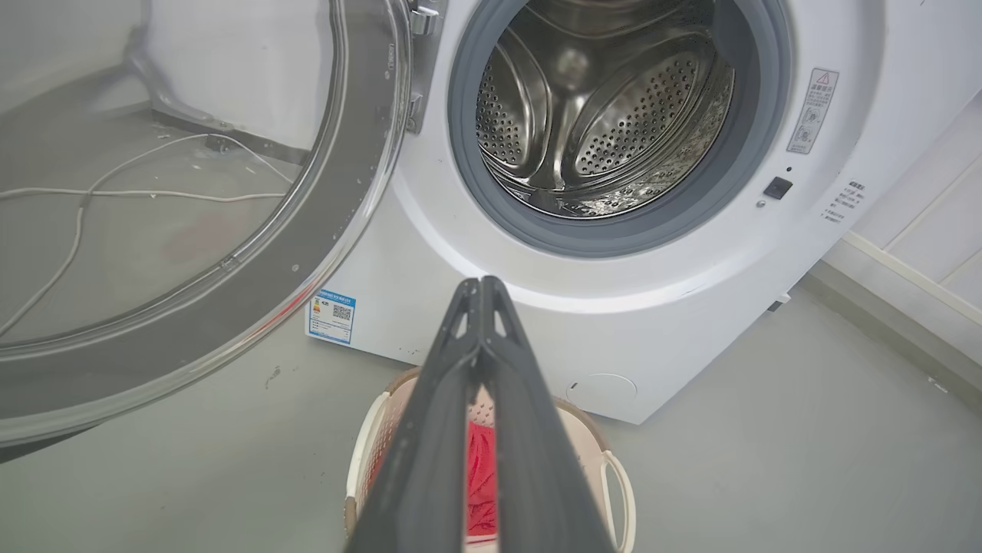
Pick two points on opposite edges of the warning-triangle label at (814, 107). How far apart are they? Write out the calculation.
Physical size ≈ 8.1 cm
Endpoints: (799, 153), (827, 70)
Size in the image = √((827 - 799)² + (153 - 70)²) = 88 px
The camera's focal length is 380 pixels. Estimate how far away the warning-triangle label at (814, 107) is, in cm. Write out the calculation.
Distance from the camera = focal length · physical size / size in the image = 380 · 8.1 / 88 = 35.0 cm
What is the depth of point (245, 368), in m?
0.57
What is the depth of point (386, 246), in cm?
48.6
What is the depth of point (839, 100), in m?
0.35
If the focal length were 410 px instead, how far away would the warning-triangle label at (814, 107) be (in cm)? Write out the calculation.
Distance from the camera = focal length · physical size / size in the image = 410 · 8.1 / 88 = 37.7 cm
